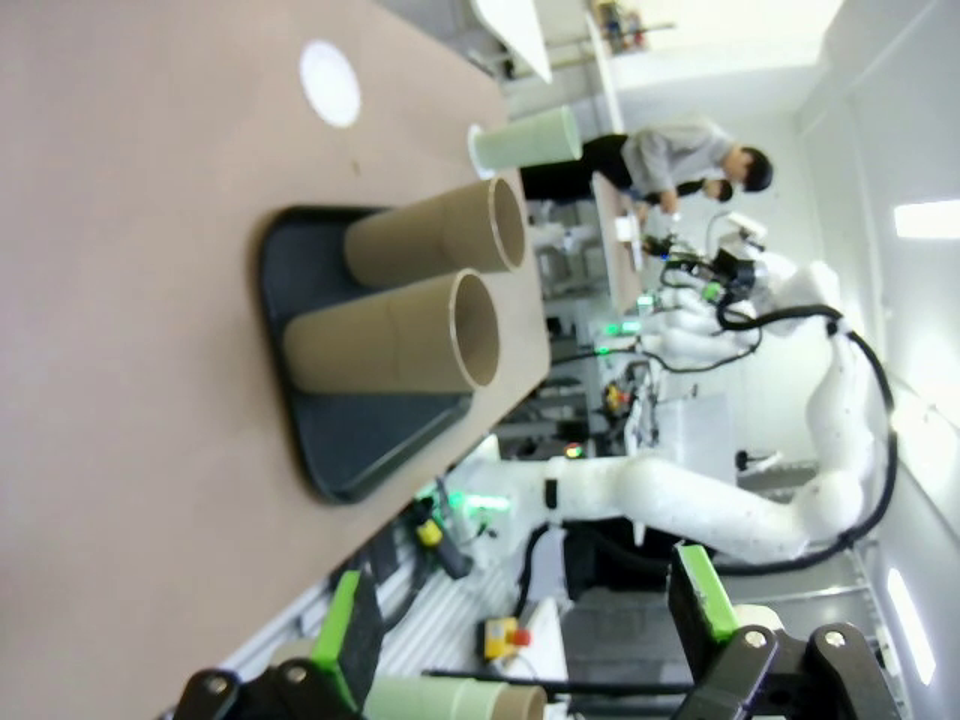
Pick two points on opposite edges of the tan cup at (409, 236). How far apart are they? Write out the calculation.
Physical span ~ 16.9 cm
Edges: (345, 246), (522, 221)
Span in the image = sqrt((522 - 345)**2 + (246 - 221)**2) = 179 px
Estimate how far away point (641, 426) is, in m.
2.499
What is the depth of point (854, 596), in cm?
323.0
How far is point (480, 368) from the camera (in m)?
0.410
